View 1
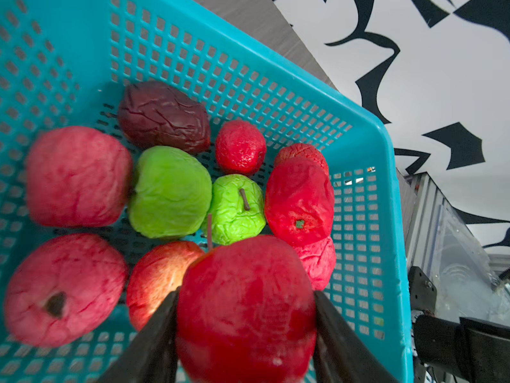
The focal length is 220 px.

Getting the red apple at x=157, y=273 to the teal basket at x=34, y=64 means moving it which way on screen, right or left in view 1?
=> left
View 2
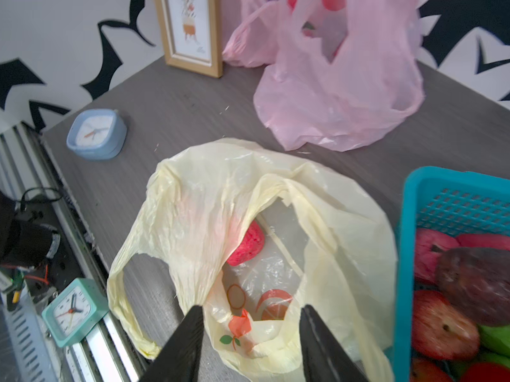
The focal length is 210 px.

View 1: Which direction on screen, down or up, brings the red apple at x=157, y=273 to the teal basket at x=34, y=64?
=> up
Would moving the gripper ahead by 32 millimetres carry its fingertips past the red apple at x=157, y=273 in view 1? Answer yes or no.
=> no
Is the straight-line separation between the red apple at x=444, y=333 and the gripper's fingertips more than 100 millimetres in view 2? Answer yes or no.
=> yes
